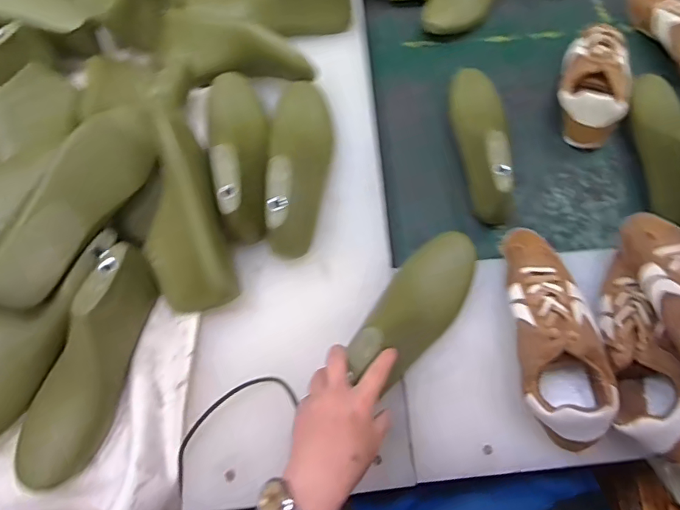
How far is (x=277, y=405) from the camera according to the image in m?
0.528

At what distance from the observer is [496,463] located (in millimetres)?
511

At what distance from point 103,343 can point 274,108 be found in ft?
1.195

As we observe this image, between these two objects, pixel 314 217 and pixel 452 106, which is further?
pixel 452 106

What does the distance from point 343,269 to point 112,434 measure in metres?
0.308

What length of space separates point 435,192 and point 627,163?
0.937 feet

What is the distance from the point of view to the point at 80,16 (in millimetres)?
710

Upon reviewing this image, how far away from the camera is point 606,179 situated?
655mm

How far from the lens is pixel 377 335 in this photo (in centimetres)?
46.6

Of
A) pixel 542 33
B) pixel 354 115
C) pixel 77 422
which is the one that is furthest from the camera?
pixel 542 33

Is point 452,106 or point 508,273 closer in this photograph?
point 508,273

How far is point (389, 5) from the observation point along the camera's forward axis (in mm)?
825

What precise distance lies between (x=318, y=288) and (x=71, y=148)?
0.991 feet

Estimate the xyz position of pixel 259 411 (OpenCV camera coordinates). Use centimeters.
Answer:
(-8.6, 17.0, 52.4)

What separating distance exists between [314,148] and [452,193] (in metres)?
0.204

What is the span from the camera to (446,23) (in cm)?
79.1

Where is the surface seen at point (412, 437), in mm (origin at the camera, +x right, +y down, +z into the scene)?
(79, 198, 511)

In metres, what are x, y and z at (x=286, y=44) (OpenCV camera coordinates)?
(-0.071, -0.285, 0.653)

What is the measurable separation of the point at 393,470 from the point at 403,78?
0.578 m

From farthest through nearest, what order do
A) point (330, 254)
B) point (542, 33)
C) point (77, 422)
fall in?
point (542, 33), point (330, 254), point (77, 422)

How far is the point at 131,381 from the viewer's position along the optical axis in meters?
0.547

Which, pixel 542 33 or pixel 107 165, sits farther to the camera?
pixel 542 33

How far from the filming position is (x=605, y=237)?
0.630m
